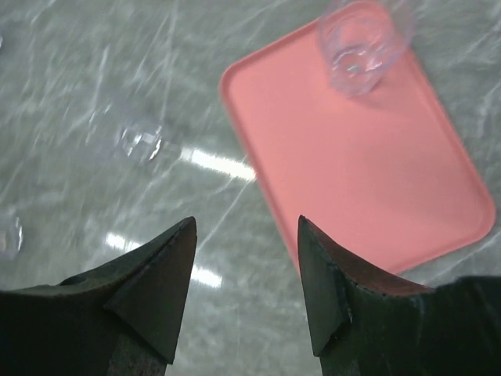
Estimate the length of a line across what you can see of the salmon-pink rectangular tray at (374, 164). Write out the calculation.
Real size: about 31.0 cm
Opposite edges: (303, 27), (409, 268)
Size in pixels = sqrt((409 - 303)^2 + (268 - 27)^2) = 263 px
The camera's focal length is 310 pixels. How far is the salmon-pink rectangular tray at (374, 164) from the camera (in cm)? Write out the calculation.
Distance = focal length * real size / size in pixels = 310 * 31.0 / 263 = 36.5 cm
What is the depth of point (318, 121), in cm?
37.2
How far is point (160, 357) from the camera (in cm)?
9.7
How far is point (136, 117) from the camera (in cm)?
42.3
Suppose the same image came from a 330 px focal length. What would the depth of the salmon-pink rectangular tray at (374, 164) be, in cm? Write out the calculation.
Distance = focal length * real size / size in pixels = 330 * 31.0 / 263 = 38.9 cm
